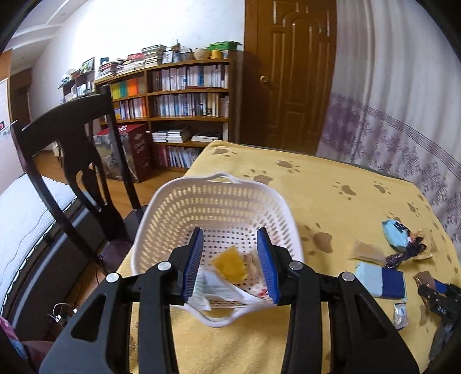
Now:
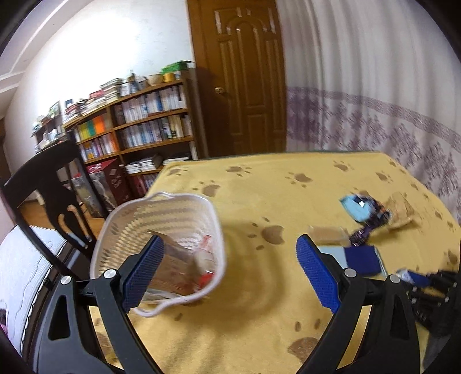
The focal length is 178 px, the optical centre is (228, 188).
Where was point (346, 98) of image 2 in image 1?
[388, 120]
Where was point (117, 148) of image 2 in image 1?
[146, 113]
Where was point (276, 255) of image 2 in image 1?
[327, 264]
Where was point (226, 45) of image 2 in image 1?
[279, 36]
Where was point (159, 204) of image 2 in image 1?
[221, 187]
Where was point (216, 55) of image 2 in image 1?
[267, 44]
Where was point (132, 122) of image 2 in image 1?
[168, 91]
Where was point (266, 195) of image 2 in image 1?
[316, 199]
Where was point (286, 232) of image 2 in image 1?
[334, 242]
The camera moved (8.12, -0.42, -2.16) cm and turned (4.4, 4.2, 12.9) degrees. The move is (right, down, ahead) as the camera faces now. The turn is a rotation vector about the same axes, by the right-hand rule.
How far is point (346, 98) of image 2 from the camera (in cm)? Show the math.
Match in image 1: (388, 120)
Lens distortion: too large to triangulate
Depth by eye: about 74.3 cm
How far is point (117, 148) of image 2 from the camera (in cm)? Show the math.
Match in image 1: (146, 113)
Lens distortion: too large to triangulate
Depth by eye: about 152.8 cm
